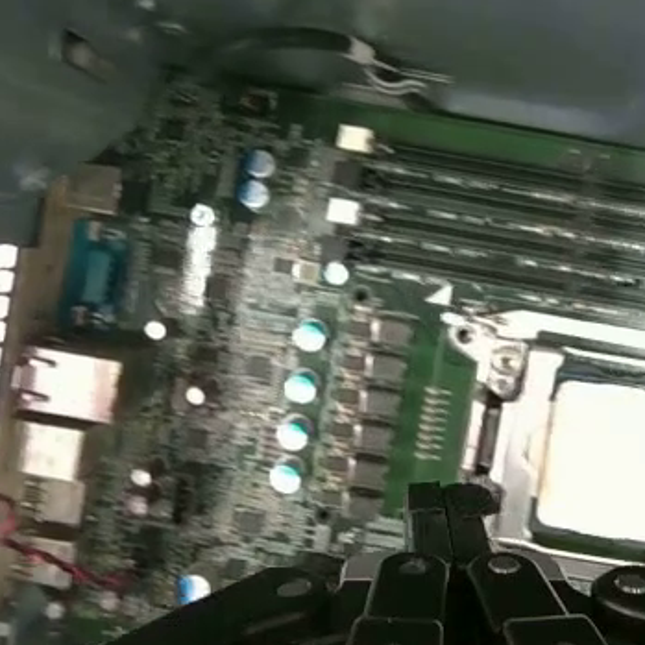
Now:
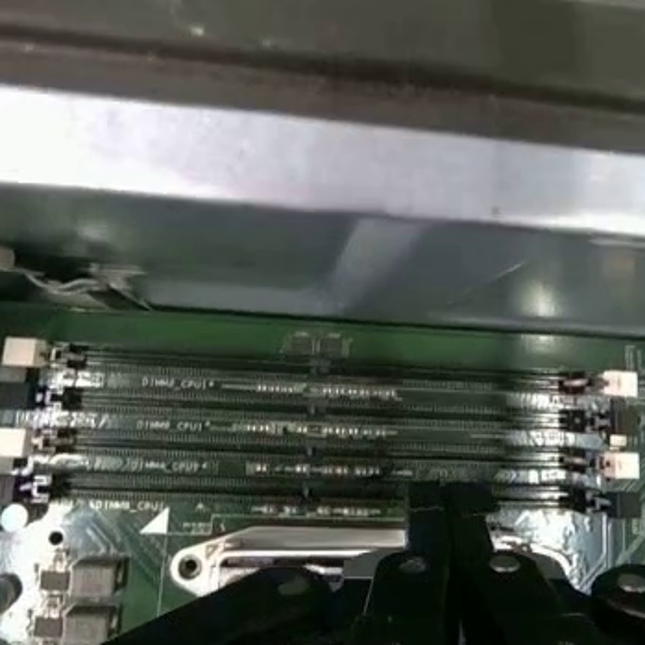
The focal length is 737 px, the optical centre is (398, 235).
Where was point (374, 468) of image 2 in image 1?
[627, 276]
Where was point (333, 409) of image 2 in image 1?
[597, 220]
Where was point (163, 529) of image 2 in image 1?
[445, 301]
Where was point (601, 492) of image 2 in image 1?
out of view
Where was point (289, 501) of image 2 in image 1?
[552, 293]
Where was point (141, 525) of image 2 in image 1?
[427, 295]
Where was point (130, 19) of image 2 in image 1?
out of view
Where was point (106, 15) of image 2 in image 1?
out of view
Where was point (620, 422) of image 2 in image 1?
out of view
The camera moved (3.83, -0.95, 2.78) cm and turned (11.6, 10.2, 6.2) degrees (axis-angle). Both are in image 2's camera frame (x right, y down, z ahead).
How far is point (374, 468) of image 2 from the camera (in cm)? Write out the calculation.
Match in image 1: (627, 276)
Lens distortion: small
With the camera's turn undone = (627, 276) rotated by (-11.6, -10.2, -6.2) degrees = (505, 407)
Disparity in x = 505 - 374 = 131 px
Pixels from centre = 505 - 398 = 107 px
Depth = (focal length × move right - pixels from centre × move ahead) / disparity = (737 × 3.83 - 107 × 2.78) / 131 = (2822.71 - 297.46) / 131 = 2525.25 / 131 = 19.3 cm
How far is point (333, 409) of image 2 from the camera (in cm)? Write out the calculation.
Match in image 1: (597, 220)
Lens distortion: small
With the camera's turn undone = (597, 220) rotated by (-11.6, -10.2, -6.2) degrees = (468, 355)
Disparity in x = 468 - 333 = 135 px
Pixels from centre = 468 - 398 = 70 px
Depth = (focal length × move right - pixels from centre × move ahead) / disparity = (737 × 3.83 - 70 × 2.78) / 135 = (2822.71 - 194.6) / 135 = 2628.11 / 135 = 19.5 cm
